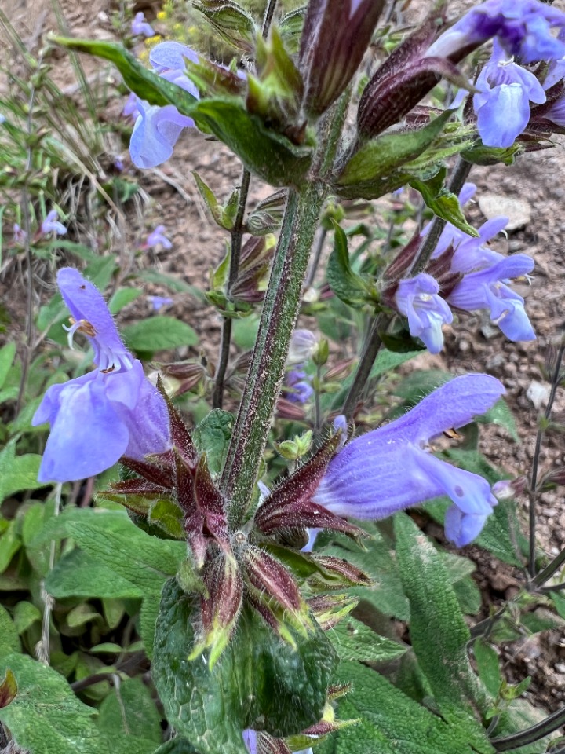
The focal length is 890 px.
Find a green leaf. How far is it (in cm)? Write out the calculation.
Pixel: (134, 74)
Opposite edges: (52, 34), (192, 108)
Apparent span = sqrt((192 - 52)^2 + (108 - 34)^2) = 158 px
Physical span ≈ 1.8 cm
Distance = focal length * physical span / apparent span = 890 * 1.8 / 158 = 10.1 cm
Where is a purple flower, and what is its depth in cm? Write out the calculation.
Pixel: (98, 397)
Opposite edges: (90, 283), (101, 471)
Apparent span = sqrt((101 - 90)^2 + (471 - 283)^2) = 188 px
Physical span ≈ 2.5 cm
Distance = focal length * physical span / apparent span = 890 * 2.5 / 188 = 11.8 cm
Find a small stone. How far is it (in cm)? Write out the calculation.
Pixel: (506, 210)
Opposite edges: (479, 200), (530, 218)
Apparent span = sqrt((530 - 479)^2 + (218 - 200)^2) = 54 px
Physical span ≈ 2.3 cm
Distance = focal length * physical span / apparent span = 890 * 2.3 / 54 = 37.9 cm
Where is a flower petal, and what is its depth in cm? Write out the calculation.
Pixel: (83, 433)
Opposite edges: (67, 481), (101, 375)
Apparent span = sqrt((101 - 67)^2 + (481 - 375)^2) = 111 px
Physical span ≈ 1.4 cm
Distance = focal length * physical span / apparent span = 890 * 1.4 / 111 = 11.2 cm
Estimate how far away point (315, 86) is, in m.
0.108
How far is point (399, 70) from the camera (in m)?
0.112
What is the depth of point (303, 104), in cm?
10.9
